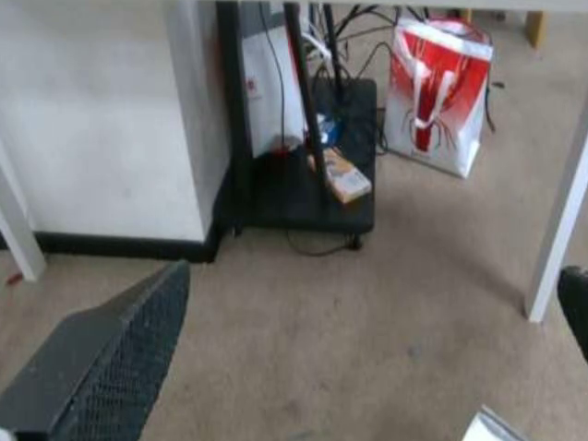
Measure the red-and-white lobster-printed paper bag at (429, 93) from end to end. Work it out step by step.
Real size ≈ 28.7 cm
Edge pixels: (388, 88), (483, 101)
Apparent size = sqrt((483 - 388)^2 + (101 - 88)^2) = 96 px
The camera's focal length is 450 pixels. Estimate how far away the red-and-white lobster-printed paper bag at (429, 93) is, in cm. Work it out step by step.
Depth = focal length * real size / apparent size = 450 * 28.7 / 96 = 134.5 cm
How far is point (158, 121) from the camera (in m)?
0.973
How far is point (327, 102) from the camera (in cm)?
150.3
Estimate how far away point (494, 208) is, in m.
1.319
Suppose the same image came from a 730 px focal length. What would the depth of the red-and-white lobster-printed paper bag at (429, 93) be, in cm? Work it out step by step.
Depth = focal length * real size / apparent size = 730 * 28.7 / 96 = 218.2 cm
